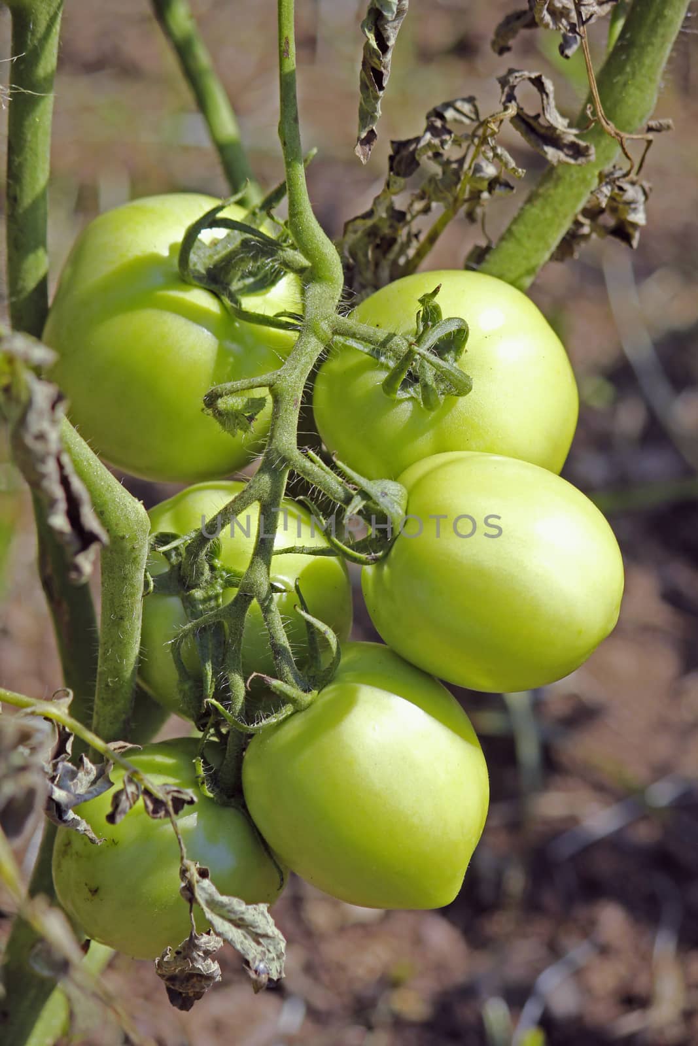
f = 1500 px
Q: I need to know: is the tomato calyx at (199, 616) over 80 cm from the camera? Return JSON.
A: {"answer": false}
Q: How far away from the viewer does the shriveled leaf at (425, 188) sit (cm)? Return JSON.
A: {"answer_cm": 38.6}
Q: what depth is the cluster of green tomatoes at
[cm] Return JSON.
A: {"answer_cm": 32.4}
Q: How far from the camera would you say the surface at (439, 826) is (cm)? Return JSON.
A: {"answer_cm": 32.5}
